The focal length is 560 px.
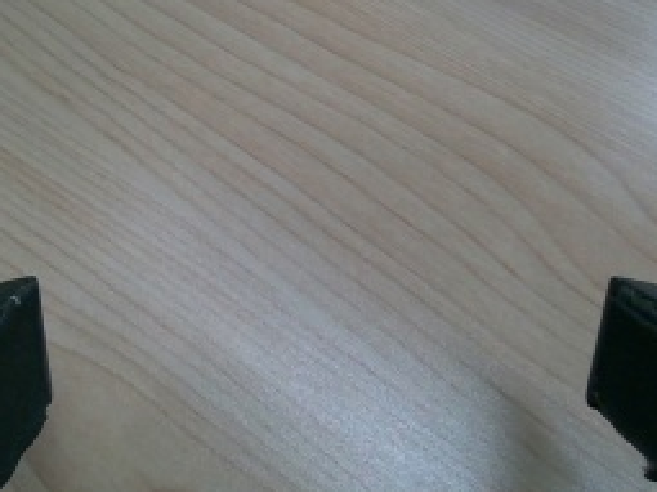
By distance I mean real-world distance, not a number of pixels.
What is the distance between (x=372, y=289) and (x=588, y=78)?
0.09m

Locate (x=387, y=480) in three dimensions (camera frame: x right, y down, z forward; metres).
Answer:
(0.011, 0.044, 0.106)

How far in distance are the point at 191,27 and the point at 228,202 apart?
0.07 meters

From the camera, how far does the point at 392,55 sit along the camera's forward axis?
169 millimetres

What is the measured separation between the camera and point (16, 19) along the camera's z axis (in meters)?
0.17

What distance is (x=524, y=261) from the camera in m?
0.13

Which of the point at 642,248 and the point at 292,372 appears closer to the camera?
the point at 292,372

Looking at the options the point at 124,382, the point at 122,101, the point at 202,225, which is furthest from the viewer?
the point at 122,101

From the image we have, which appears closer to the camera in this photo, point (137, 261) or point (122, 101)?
point (137, 261)

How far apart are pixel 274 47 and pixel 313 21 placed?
0.054ft

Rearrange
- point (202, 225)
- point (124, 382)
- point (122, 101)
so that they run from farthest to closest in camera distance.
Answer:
point (122, 101), point (202, 225), point (124, 382)

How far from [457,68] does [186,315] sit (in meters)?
0.11

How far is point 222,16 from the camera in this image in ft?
0.57

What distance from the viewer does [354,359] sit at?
4.66 inches

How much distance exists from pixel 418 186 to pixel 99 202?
0.08 meters

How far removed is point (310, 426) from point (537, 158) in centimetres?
9.0

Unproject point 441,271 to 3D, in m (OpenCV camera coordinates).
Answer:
(0.025, 0.006, 0.131)

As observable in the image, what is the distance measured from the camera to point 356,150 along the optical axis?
0.487 ft

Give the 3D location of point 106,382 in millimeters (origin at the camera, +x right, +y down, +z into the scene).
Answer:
(-46, 28, 112)

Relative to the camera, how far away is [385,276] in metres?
0.13

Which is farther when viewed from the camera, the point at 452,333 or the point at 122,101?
the point at 122,101

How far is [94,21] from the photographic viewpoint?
0.563 ft

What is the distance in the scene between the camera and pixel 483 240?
13.6 centimetres
